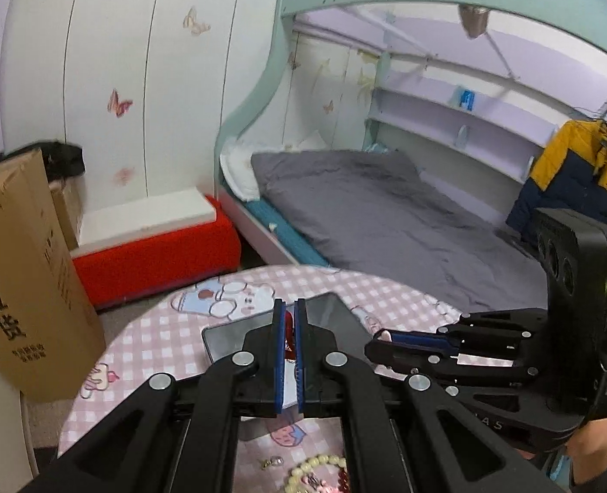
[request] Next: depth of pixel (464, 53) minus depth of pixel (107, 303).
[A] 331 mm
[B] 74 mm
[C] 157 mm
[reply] C
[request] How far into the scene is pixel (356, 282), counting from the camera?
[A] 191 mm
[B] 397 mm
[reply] B
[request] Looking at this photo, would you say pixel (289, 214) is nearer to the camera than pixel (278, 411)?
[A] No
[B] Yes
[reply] A
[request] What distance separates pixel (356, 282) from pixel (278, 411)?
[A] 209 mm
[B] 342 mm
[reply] B
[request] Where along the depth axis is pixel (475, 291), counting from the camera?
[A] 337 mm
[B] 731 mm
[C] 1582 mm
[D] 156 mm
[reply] B
